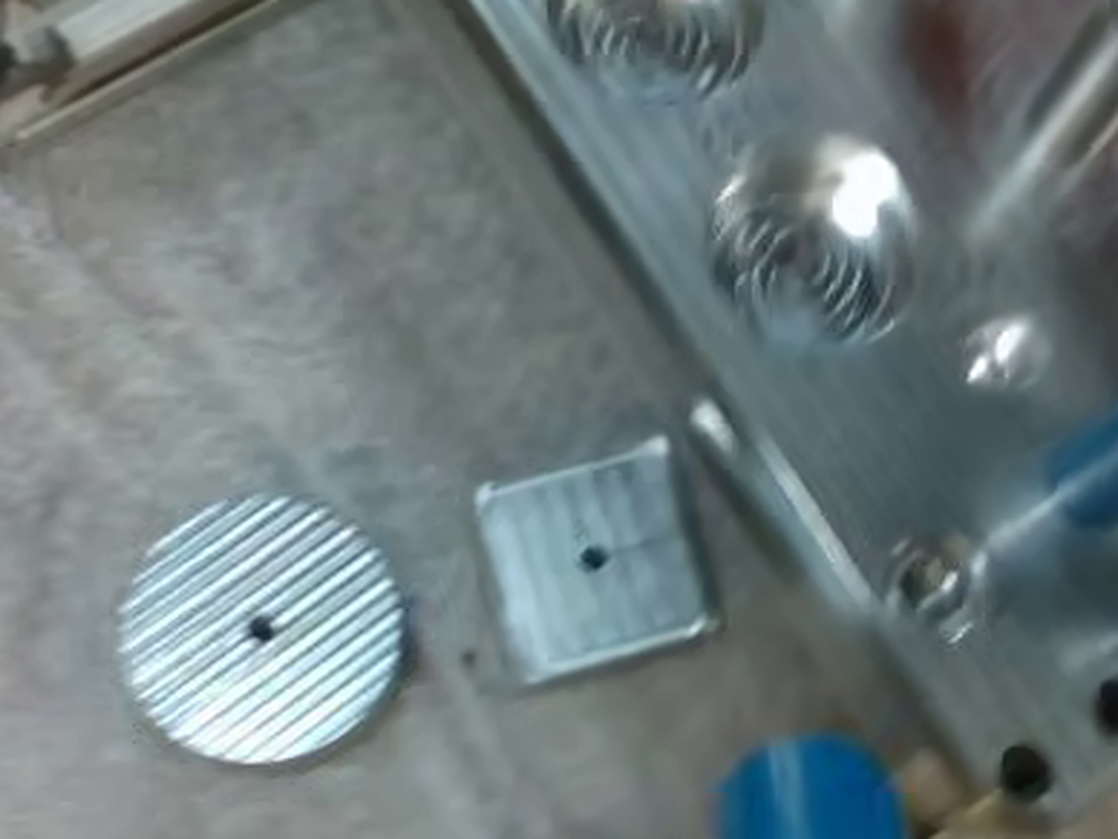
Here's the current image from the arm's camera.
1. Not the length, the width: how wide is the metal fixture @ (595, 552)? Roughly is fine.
40 mm
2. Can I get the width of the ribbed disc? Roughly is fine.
50 mm
